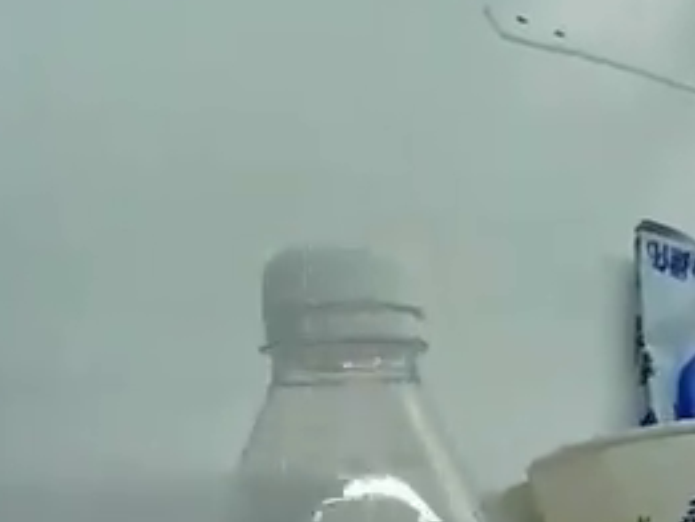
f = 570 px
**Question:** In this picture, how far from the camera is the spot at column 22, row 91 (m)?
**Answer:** 0.277

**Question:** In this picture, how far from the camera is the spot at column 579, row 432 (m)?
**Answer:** 0.206

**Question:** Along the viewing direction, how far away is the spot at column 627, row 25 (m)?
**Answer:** 0.503

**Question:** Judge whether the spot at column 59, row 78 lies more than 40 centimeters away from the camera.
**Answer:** no

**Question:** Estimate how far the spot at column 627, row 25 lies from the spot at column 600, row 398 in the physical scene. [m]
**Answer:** 0.459

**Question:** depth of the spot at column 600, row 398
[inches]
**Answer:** 8.6

